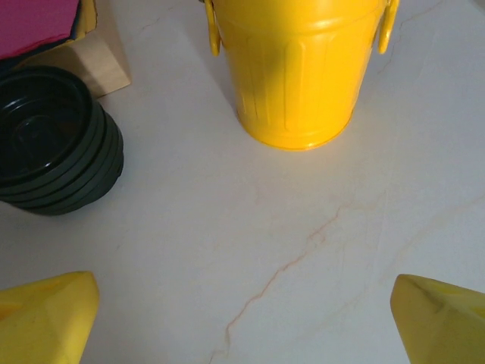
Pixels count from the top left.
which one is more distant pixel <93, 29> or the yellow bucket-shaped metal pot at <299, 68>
It would be pixel <93, 29>.
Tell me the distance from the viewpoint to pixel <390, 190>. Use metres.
Depth: 0.194m.
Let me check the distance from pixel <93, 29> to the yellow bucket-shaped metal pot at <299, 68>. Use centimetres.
My estimate is 16.9cm.
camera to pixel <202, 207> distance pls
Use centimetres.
Approximately 20.7cm.
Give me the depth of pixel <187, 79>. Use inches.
I'd estimate 10.5in.
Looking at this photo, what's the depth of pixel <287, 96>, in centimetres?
17.0cm or so.
